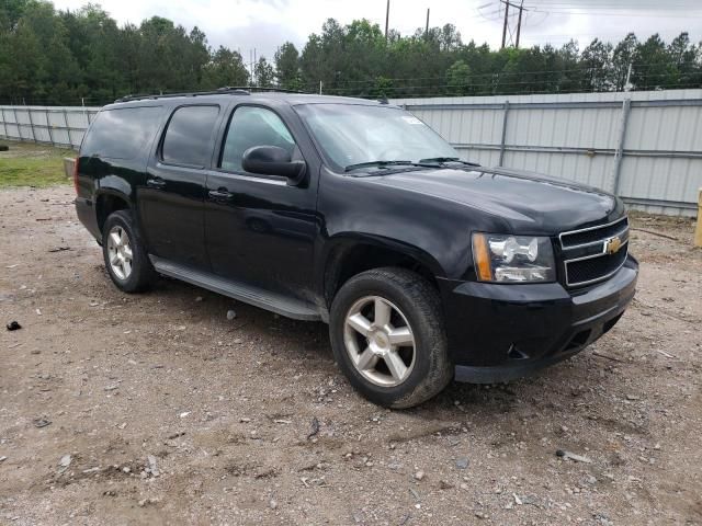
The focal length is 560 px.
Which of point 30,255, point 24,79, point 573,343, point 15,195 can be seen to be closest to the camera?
point 573,343

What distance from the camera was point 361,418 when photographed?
10.7 ft

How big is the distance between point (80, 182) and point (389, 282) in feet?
13.6

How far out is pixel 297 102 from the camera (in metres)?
4.00

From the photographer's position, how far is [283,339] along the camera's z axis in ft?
14.6

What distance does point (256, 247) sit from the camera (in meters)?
3.92

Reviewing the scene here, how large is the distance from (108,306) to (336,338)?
9.16 ft

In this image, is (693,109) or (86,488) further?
(693,109)

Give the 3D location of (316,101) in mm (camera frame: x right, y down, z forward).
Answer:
(-254, -1190, 4125)

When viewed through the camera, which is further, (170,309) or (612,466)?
(170,309)

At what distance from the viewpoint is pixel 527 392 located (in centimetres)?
358

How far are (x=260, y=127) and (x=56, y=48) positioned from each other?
60596mm

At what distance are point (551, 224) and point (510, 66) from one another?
5425 centimetres

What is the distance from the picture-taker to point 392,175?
3.47m

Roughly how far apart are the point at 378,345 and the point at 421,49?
68.0 metres

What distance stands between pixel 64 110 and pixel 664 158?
2622cm

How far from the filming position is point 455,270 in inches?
113

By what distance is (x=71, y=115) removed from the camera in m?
26.9

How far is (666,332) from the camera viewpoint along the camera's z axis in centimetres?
465

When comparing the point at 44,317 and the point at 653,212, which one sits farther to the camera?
the point at 653,212

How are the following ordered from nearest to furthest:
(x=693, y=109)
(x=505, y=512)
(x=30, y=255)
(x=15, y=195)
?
(x=505, y=512) < (x=30, y=255) < (x=693, y=109) < (x=15, y=195)

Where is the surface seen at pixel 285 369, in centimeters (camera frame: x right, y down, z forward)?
(-45, 74, 390)

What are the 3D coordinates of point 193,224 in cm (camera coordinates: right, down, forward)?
(-123, -31, 439)
